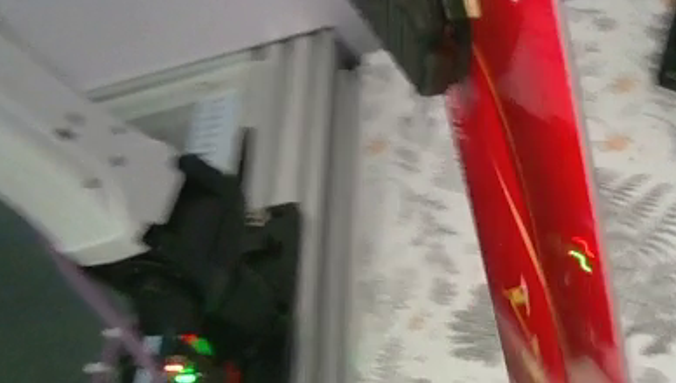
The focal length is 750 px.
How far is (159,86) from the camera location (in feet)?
2.563

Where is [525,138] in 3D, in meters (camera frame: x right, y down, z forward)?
(0.020, -0.006, 0.079)

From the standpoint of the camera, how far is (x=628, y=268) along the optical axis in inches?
17.97

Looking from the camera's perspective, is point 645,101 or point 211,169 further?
point 645,101

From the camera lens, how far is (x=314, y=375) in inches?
20.04

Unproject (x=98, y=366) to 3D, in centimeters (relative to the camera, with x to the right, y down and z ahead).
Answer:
(-16.4, 12.3, 57.7)

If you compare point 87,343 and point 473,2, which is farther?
point 87,343

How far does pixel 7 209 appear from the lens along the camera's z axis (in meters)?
0.748

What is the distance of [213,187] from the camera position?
45.3 cm

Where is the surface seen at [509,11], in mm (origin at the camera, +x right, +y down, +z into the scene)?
(17, -18, 73)

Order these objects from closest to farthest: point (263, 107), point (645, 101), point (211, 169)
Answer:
point (211, 169) → point (645, 101) → point (263, 107)

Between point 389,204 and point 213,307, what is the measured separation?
16.7 cm

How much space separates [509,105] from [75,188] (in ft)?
1.130

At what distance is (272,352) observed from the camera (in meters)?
0.520

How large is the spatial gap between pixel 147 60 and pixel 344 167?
27.5 cm

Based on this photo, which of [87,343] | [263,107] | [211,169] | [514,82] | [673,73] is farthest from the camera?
[263,107]

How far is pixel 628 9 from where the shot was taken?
0.590 metres

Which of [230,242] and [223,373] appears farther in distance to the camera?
[223,373]

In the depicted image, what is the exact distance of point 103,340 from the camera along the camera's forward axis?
60.1 cm

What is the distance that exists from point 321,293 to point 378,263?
0.150ft

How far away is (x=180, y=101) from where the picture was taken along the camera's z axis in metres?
0.752

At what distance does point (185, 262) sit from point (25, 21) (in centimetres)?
42.7

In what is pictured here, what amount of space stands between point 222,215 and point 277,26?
0.328m
